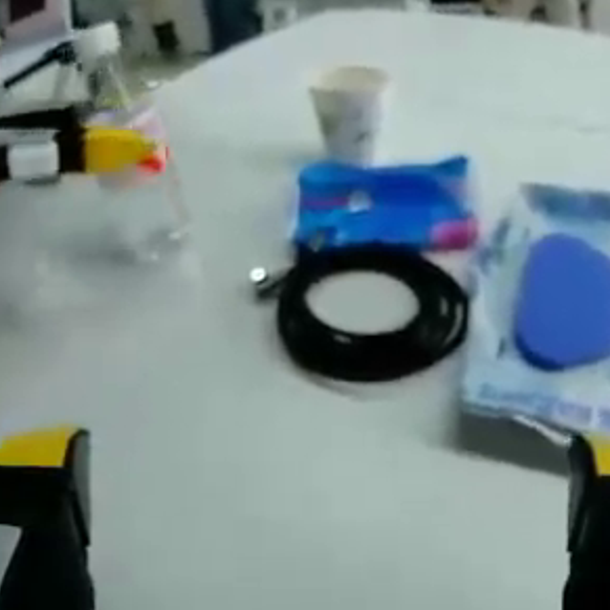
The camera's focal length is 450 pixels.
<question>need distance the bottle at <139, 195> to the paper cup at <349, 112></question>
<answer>around 17.8 centimetres</answer>
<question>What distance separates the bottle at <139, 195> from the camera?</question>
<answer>around 30.1 centimetres</answer>
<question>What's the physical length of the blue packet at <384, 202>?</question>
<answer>around 12.9 centimetres</answer>
